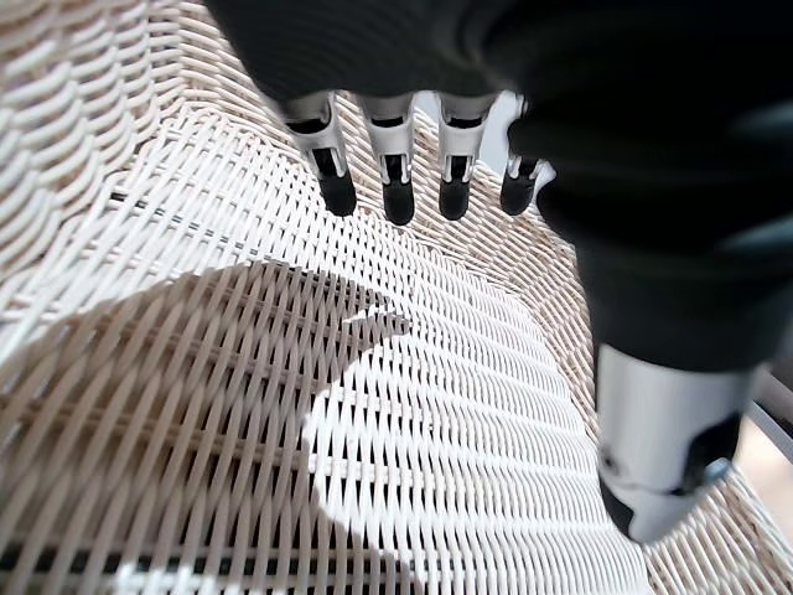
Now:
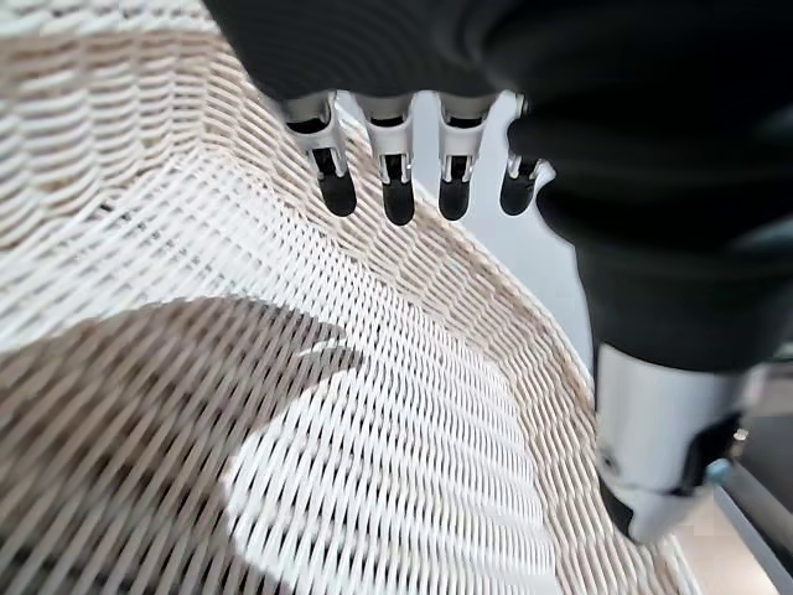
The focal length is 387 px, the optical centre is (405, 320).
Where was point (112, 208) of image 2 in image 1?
[123, 196]
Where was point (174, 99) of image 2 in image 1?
[151, 55]
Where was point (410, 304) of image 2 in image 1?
[430, 248]
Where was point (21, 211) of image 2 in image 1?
[39, 217]
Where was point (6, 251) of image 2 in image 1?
[36, 265]
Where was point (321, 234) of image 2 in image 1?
hidden
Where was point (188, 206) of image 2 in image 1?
[197, 179]
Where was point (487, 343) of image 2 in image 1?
[508, 276]
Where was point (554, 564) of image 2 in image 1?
hidden
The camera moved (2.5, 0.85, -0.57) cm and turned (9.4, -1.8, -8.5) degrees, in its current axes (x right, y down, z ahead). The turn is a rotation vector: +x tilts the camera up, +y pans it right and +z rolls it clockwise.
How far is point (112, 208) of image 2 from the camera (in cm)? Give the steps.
In image 1: (123, 196)
Lens distortion: small
Corrected for the turn = (123, 196) rotated by (-9.4, 1.8, 8.5) degrees = (168, 228)
Shift in x = 168 - 112 = 56 px
Pixels from centre = 168 - 405 = -237 px
Depth = (focal length * move right - pixels from centre * move ahead) / shift = (387 * 2.5 - (-237) * (-0.57)) / 56 = (967.5 - 135.09) / 56 = 832.41 / 56 = 14.9 cm
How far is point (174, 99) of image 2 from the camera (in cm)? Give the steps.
In image 1: (151, 55)
Lens distortion: small
Corrected for the turn = (151, 55) rotated by (-9.4, 1.8, 8.5) degrees = (224, 114)
Shift in x = 224 - 174 = 50 px
Pixels from centre = 224 - 405 = -181 px
Depth = (focal length * move right - pixels from centre * move ahead) / shift = (387 * 2.5 - (-181) * (-0.57)) / 50 = (967.5 - 103.17) / 50 = 864.33 / 50 = 17.3 cm
